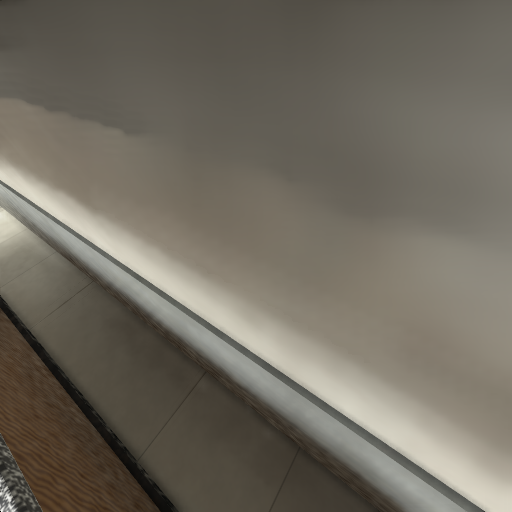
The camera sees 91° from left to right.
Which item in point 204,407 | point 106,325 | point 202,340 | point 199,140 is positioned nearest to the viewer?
point 199,140

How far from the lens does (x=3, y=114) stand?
550 millimetres

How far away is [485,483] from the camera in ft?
1.165

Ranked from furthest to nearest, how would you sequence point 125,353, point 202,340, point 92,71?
1. point 125,353
2. point 202,340
3. point 92,71

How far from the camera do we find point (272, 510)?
1.037 m

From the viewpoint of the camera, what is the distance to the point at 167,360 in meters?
1.486

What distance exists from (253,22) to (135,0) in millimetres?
105

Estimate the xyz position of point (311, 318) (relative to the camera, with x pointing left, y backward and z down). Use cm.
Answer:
(-7.5, -33.8, 8.4)

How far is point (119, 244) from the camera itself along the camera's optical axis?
2.334 feet

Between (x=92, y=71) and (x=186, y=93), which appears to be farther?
(x=92, y=71)

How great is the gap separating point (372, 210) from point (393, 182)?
2.6cm

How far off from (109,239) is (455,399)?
32.71 inches

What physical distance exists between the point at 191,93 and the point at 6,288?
2.617 metres

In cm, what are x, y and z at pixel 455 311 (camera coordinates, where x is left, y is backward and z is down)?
(-15.6, -19.5, 4.3)

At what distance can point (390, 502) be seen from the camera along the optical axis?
763 mm

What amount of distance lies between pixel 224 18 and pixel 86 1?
0.149 m

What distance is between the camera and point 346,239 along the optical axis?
0.212 meters

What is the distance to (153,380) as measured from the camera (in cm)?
141.7

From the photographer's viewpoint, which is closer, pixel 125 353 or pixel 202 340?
pixel 202 340

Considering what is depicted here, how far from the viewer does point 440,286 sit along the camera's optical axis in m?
0.189

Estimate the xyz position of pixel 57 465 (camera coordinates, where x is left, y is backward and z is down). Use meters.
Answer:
(0.608, -0.766, 0.641)

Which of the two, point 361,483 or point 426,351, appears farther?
point 361,483

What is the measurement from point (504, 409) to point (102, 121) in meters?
0.540
